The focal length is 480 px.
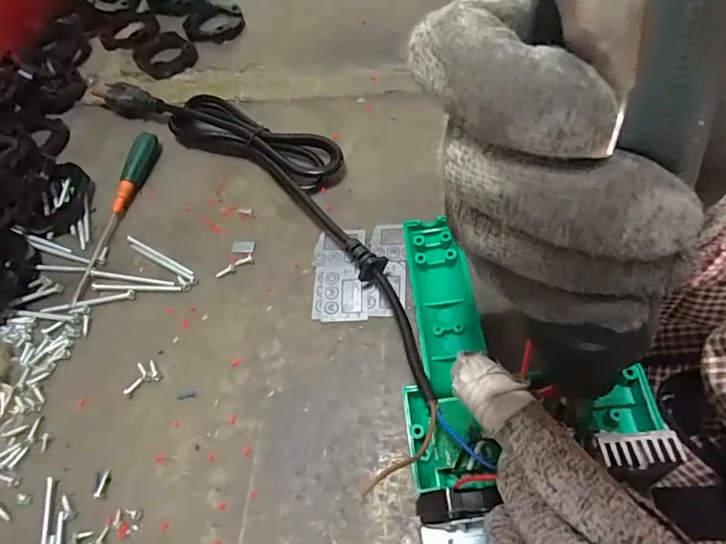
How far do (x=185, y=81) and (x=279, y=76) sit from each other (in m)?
0.087

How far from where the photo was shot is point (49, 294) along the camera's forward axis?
0.322m

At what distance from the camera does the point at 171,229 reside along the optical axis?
345 millimetres

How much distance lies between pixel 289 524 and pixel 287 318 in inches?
4.52

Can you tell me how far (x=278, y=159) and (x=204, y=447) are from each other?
198 mm

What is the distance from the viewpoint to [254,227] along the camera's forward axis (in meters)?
0.339

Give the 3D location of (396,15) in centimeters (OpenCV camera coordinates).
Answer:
(3.2, -24.3, 45.4)

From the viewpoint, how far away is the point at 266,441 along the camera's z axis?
0.262m

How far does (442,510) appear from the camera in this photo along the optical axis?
0.193 metres

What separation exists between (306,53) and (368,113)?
10.9 cm

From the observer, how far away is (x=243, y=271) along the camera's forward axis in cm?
32.1

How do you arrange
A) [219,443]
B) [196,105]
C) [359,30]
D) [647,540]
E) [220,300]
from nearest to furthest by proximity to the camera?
1. [647,540]
2. [219,443]
3. [220,300]
4. [196,105]
5. [359,30]

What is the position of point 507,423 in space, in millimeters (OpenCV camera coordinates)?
(48, 50, 158)

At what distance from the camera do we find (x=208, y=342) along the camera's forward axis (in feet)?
0.969

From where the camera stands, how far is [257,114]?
0.396m

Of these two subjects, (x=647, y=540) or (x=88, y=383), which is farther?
(x=88, y=383)

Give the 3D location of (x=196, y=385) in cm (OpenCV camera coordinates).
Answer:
(-9.8, 6.7, 28.2)

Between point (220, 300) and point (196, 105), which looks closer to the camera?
point (220, 300)

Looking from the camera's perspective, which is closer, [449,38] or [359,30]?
[449,38]

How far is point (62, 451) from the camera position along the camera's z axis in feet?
0.885

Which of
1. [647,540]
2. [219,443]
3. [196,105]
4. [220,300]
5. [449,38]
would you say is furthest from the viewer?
[196,105]

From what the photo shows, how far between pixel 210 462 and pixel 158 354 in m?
0.078

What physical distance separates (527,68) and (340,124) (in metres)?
0.299
